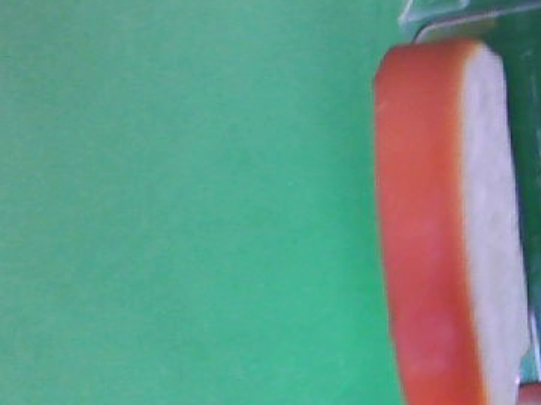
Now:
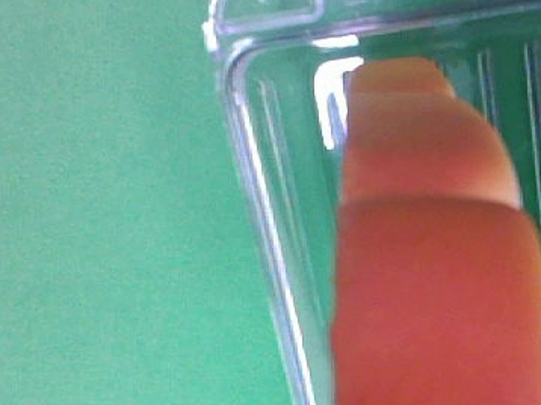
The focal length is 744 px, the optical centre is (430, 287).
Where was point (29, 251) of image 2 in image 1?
[249, 190]
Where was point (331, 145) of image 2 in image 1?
hidden
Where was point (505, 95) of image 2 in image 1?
out of view
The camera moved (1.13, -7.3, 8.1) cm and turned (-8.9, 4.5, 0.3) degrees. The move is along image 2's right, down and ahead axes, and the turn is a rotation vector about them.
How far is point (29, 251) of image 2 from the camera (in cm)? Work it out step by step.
In image 1: (249, 190)
Lens distortion: small
Corrected for the turn = (249, 190) rotated by (8.9, -4.5, -0.3) degrees = (178, 66)
Shift in y = 66 - 251 = -185 px
Pixels from centre = 66 - 287 = -221 px
Depth = (focal length × move down - pixels from centre × move ahead) / shift = (744 × (-7.3) - (-221) × 8.1) / (-185) = (-5431.2 - (-1790.1)) / (-185) = -3641.1 / (-185) = 19.7 cm
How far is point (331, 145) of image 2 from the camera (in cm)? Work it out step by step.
In image 1: hidden, so can't triangulate
Estimated depth ≈ 18.6 cm
